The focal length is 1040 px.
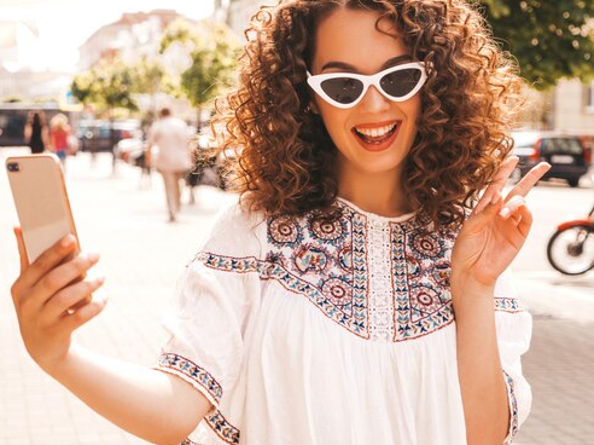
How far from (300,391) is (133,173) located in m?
34.2

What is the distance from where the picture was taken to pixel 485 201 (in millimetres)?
2064

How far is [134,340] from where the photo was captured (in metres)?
8.02

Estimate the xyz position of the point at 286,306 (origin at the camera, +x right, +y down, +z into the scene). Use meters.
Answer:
(-0.02, 0.16, 1.97)

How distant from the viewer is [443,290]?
82.6 inches

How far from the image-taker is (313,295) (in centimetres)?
200

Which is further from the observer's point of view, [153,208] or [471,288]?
[153,208]

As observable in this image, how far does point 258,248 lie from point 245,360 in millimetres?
222

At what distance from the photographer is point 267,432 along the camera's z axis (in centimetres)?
193

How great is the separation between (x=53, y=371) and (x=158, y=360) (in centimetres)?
32

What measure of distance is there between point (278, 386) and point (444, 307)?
1.26ft

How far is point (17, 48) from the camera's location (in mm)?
11080

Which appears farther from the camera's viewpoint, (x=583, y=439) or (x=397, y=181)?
(x=583, y=439)

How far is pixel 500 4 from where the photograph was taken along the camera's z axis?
7.78 metres

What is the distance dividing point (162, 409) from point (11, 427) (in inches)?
170

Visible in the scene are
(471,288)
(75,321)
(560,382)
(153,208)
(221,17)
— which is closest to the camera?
(75,321)

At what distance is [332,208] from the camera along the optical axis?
2132 mm

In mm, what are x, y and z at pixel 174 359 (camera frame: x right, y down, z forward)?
(-221, 248, 1883)

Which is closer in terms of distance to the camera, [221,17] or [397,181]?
[397,181]

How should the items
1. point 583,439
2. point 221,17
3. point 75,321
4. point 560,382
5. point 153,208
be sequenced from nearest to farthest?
1. point 75,321
2. point 583,439
3. point 560,382
4. point 153,208
5. point 221,17

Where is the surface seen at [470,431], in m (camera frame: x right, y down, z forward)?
(0.34, 0.41, 2.04)

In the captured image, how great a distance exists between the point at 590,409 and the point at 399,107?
15.7ft

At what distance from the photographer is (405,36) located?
206cm
